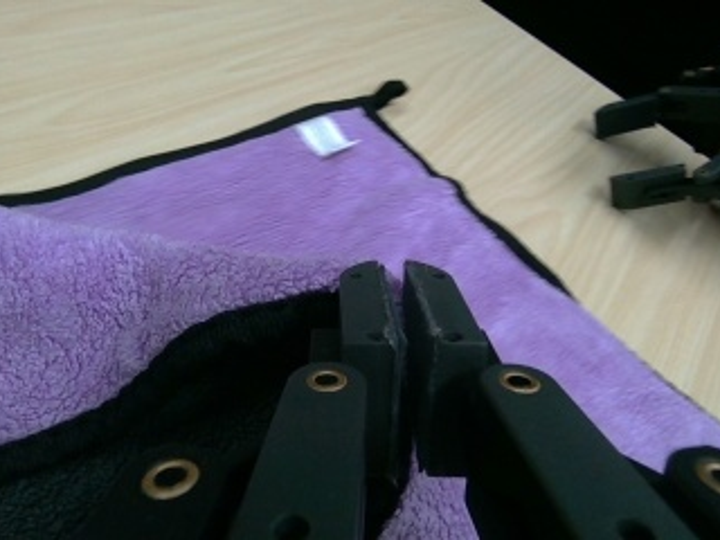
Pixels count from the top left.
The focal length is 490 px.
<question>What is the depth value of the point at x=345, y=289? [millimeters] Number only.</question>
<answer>101</answer>
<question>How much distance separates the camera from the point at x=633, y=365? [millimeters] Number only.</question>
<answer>225</answer>
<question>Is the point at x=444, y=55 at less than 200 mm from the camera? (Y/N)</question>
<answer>N</answer>
